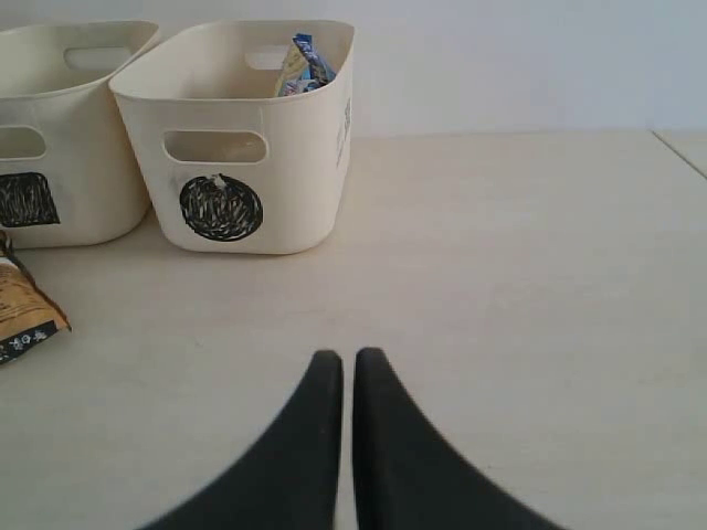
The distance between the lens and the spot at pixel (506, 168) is 59.9 centimeters.
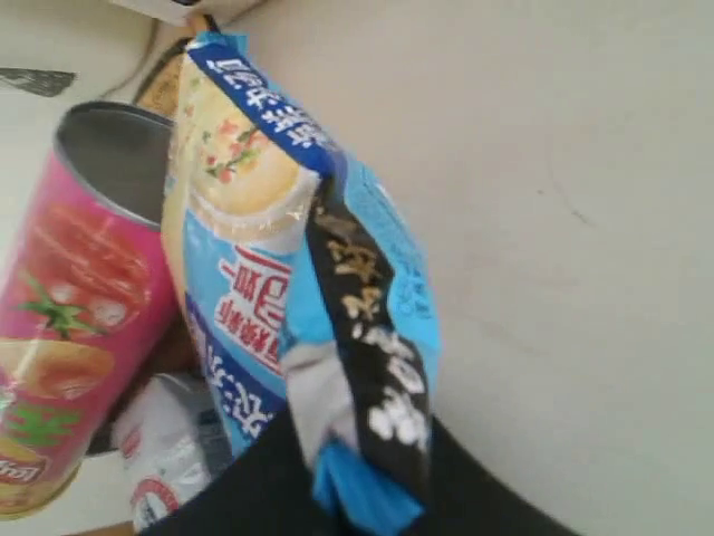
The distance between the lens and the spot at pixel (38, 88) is 42.5 centimeters.
